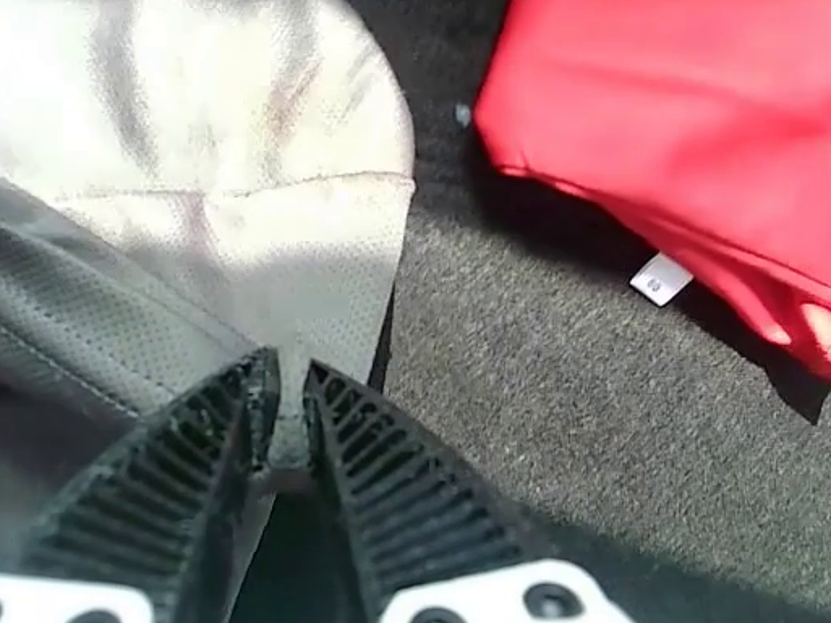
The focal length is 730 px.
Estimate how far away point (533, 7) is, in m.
0.223
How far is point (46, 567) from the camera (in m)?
0.083
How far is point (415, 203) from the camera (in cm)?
23.5
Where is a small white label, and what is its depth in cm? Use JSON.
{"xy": [658, 279], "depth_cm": 24.7}
